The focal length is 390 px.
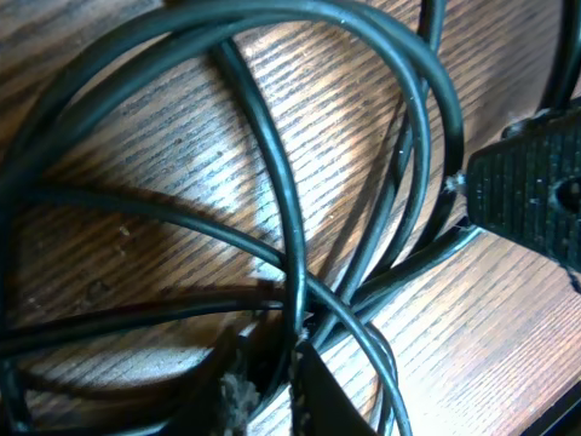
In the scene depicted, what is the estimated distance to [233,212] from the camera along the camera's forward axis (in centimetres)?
8.8

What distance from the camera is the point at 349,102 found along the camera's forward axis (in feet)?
0.29

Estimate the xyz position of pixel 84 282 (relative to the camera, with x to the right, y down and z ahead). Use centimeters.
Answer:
(-4.2, 1.3, 7.8)

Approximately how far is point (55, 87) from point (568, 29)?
130mm

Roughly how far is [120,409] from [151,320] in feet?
0.09

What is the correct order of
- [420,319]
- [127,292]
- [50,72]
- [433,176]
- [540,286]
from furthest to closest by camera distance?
[540,286], [420,319], [433,176], [127,292], [50,72]

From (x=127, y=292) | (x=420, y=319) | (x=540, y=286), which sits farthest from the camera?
(x=540, y=286)

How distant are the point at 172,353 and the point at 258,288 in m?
0.03

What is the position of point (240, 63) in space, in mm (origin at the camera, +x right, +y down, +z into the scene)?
(-9, -29, 73)

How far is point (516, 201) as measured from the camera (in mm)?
77

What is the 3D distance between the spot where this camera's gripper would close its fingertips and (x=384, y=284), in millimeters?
38

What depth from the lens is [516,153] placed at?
0.07 metres

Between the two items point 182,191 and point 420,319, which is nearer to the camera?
point 182,191

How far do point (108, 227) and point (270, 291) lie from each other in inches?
1.69

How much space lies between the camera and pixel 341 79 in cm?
8.7

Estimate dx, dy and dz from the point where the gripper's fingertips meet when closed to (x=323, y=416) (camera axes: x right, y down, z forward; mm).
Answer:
(10, -4, -36)

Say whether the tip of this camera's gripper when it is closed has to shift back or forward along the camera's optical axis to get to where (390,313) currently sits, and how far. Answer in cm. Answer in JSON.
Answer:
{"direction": "forward", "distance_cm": 3.3}

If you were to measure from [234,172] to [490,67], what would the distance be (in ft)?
0.25

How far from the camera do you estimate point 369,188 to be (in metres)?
0.10

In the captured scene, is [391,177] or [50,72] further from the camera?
[391,177]

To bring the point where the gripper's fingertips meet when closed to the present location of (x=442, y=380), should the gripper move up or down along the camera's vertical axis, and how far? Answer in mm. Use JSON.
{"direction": "down", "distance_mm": 32}

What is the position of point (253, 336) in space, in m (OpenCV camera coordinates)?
(-0.010, 0.031, 0.105)

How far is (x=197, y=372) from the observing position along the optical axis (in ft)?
0.33

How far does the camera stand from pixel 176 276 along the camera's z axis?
87 millimetres

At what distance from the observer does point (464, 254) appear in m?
0.13

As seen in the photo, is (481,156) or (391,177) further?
(391,177)
